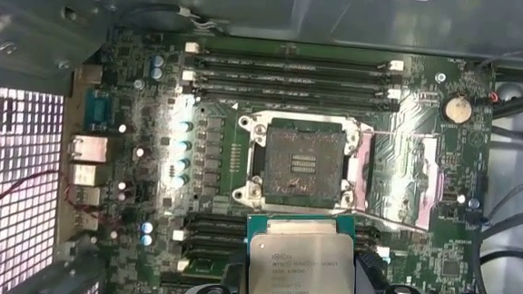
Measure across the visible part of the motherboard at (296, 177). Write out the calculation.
True size: about 30.0 cm
Edge pixels: (77, 163), (484, 189)
Size in pixels = sqrt((484 - 77)^2 + (189 - 163)^2) = 408 px
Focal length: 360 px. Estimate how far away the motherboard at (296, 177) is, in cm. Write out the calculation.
Depth = focal length * true size / size in pixels = 360 * 30.0 / 408 = 26.5 cm
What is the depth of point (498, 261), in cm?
29.1
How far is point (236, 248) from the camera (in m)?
0.27
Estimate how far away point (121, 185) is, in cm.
26.2
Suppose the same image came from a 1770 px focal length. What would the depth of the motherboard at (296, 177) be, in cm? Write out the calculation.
Depth = focal length * true size / size in pixels = 1770 * 30.0 / 408 = 130.1 cm
